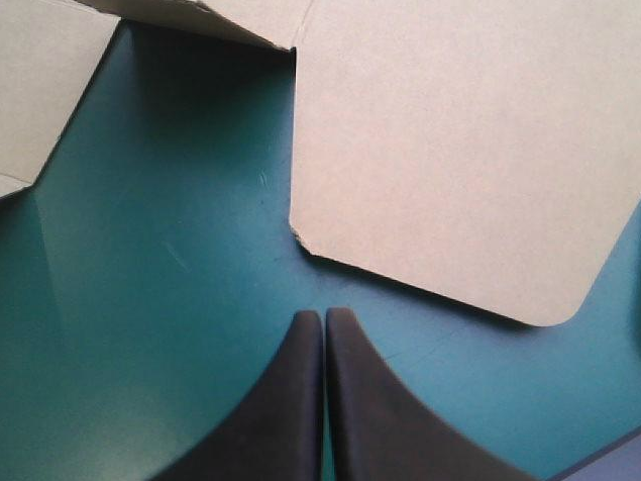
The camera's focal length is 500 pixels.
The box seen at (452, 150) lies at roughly 23.7 cm from the camera.
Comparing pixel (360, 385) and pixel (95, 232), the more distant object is pixel (95, 232).
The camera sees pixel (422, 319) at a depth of 21.9 cm.
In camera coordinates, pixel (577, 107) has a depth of 24.2 cm.
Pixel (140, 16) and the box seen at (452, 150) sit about 16.2 cm from each other.
